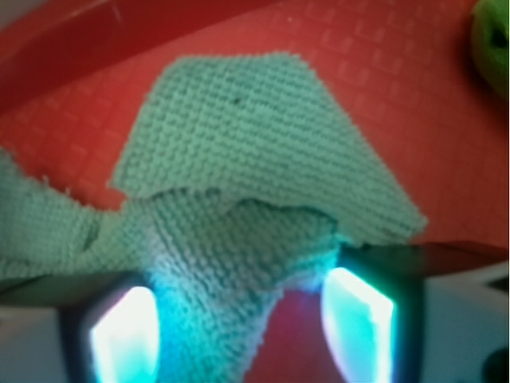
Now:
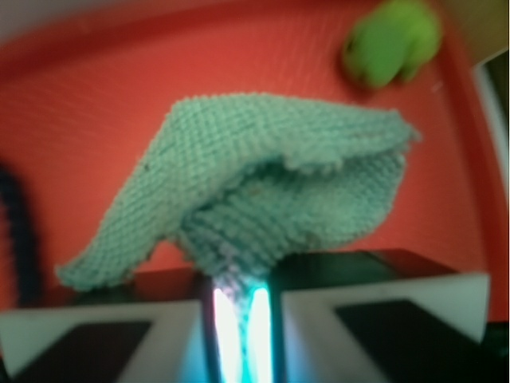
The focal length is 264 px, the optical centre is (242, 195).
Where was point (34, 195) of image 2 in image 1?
out of view
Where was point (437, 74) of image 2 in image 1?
out of view
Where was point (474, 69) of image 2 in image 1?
out of view
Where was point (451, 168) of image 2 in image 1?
out of view
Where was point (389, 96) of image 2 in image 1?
out of view
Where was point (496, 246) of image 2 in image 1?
out of view
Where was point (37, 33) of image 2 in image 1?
out of view
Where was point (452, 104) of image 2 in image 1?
out of view
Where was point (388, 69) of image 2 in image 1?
out of view
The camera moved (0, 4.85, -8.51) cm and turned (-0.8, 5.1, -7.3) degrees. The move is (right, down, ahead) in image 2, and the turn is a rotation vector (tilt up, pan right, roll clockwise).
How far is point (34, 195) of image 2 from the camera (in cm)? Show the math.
Same point in image 1: out of view, so can't triangulate
Depth by eye ≈ 14.2 cm
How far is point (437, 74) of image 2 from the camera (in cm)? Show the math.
Same point in image 1: out of view, so can't triangulate
Depth by eye ≈ 17.0 cm
